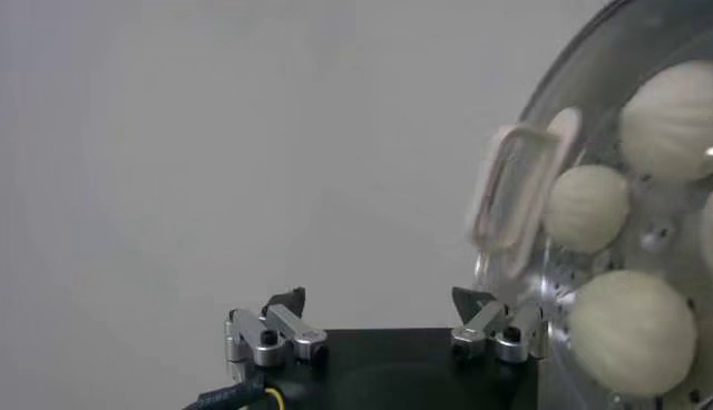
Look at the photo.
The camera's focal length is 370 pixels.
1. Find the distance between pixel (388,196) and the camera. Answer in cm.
59 cm
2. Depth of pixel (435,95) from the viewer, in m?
0.57 m
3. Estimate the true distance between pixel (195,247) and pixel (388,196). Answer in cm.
33 cm
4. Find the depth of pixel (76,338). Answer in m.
0.63 m
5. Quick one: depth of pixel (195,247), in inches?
24 in
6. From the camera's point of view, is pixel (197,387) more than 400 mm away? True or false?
True
